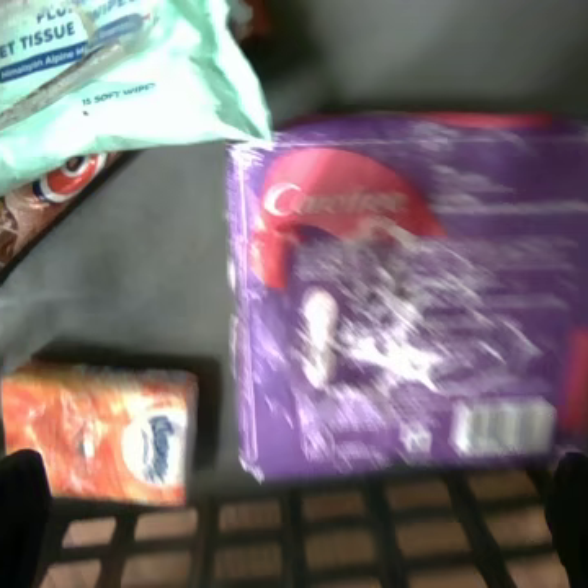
1. Compared with the white barcode label at (507, 427), which side edge of the frame is the teal packet at (46, 82) farther from, right or left?
Right.
2. Consider two statements: the purple packet at (427, 226) is to the right of the teal packet at (46, 82), and the purple packet at (427, 226) is to the left of the teal packet at (46, 82). Which statement fails, the first claim or the second claim?
The second claim.
3. True or false: the purple packet at (427, 226) is not smaller than the white barcode label at (507, 427) in real life?
True.
4. If someone assumed the white barcode label at (507, 427) was exactly as large as the purple packet at (427, 226), would they overestimate or underestimate the size of the white barcode label at (507, 427)?
Overestimate.
